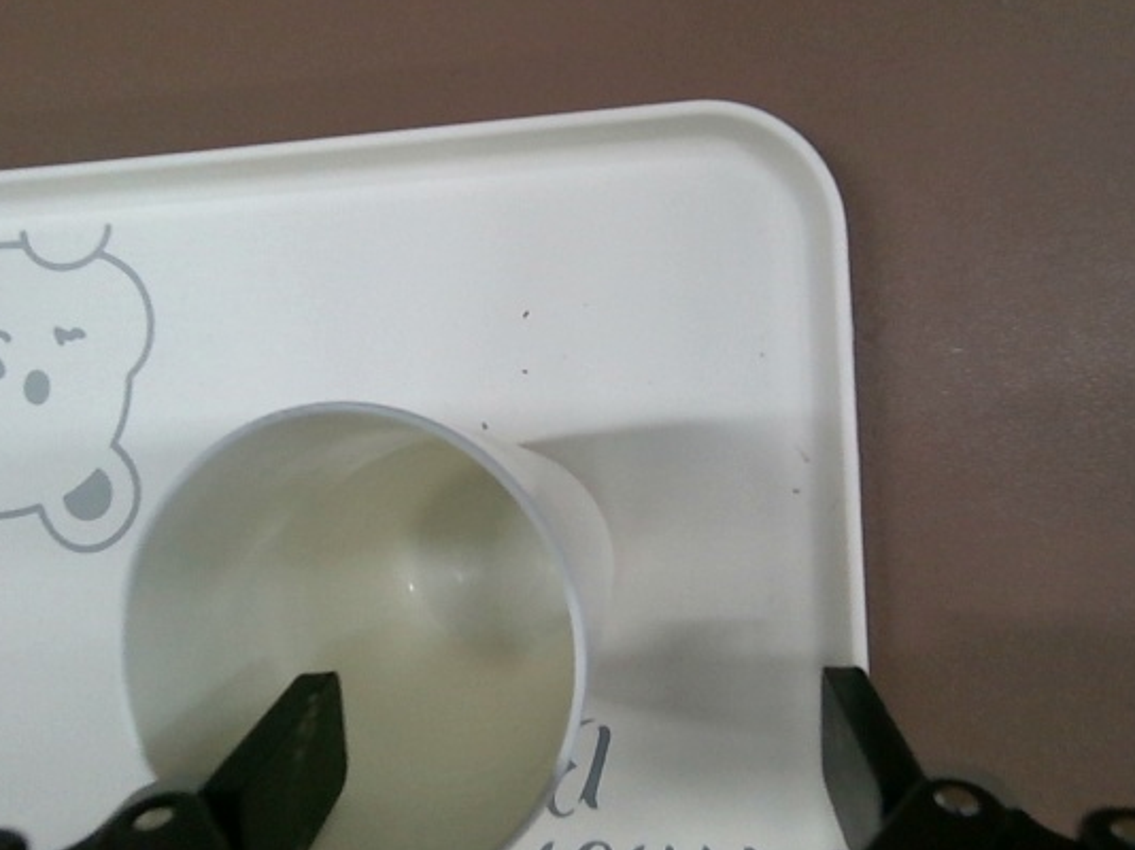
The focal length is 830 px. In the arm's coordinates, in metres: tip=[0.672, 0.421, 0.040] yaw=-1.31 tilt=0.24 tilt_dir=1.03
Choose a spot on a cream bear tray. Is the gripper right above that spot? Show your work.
Cream bear tray: pixel (611, 292)
Spot straight below the gripper: (615, 641)
Gap right in the picture ≈ 0.000 m
Gap up in the picture ≈ 0.086 m
Picture right, in the arm's axes = (cos(yaw), sin(yaw)) = (cos(-1.31), sin(-1.31)) = (0.258, -0.966)
Picture up, in the arm's axes = (-sin(yaw), cos(yaw)) = (0.966, 0.258)
Move = gap right × picture right + gap up × picture up = 0.000 × (0.258, -0.966) + 0.086 × (0.966, 0.258) = (0.083, 0.022) m
New position = tip + move = (0.672, 0.421) + (0.083, 0.022) = (0.755, 0.443) m
Distance to move = √(0.083² + 0.022²) = 0.086 m
Lined up (within 0.02 m)? 0.086 ≥ 0.02, so no
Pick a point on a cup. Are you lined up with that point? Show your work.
Cup: pixel (383, 547)
Spot straight below the gripper: (615, 641)
Gap right in the picture ≈ -0.056 m
Gap up in the picture ≈ 0.023 m
Picture right, in the arm's axes = (cos(yaw), sin(yaw)) = (cos(-1.31), sin(-1.31)) = (0.258, -0.966)
Picture up, in the arm's axes = (-sin(yaw), cos(yaw)) = (0.966, 0.258)
Move = gap right × picture right + gap up × picture up = -0.056 × (0.258, -0.966) + 0.023 × (0.966, 0.258) = (0.008, 0.060) m
New position = tip + move = (0.672, 0.421) + (0.008, 0.060) = (0.680, 0.481) m
Distance to move = √(0.008² + 0.060²) = 0.061 m
Lined up (within 0.02 m)? 0.061 ≥ 0.02, so no
